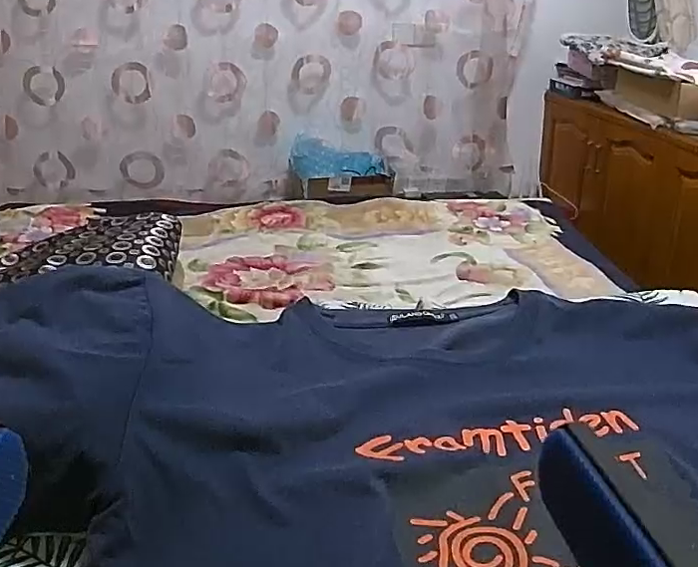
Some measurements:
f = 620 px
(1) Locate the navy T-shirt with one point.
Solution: (291, 486)
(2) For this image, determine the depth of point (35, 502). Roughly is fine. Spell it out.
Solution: twenty-six centimetres
